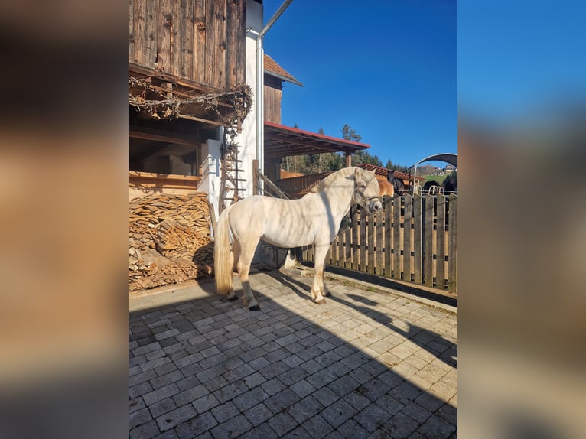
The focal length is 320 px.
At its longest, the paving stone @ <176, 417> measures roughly 0.26 m.
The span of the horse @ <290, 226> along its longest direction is 2.13 m.
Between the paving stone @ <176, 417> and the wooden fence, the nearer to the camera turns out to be the paving stone.
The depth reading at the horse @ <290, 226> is 3.71 m.
